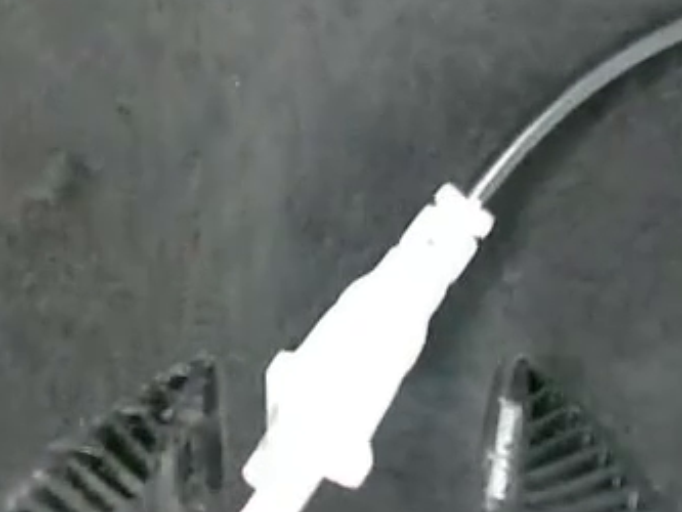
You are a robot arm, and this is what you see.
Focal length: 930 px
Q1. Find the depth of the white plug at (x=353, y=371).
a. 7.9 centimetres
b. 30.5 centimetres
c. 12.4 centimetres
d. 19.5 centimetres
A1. c. 12.4 centimetres

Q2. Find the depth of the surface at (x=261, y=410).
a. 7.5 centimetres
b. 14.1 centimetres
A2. b. 14.1 centimetres

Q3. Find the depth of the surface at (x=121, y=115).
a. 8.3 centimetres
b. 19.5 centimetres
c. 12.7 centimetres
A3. c. 12.7 centimetres

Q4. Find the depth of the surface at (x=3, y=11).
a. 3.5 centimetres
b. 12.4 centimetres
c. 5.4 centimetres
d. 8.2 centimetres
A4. b. 12.4 centimetres

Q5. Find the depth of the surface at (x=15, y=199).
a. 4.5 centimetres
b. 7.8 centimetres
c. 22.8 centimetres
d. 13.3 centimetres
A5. d. 13.3 centimetres

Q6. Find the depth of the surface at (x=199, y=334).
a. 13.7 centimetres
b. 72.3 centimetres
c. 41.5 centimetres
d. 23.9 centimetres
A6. a. 13.7 centimetres

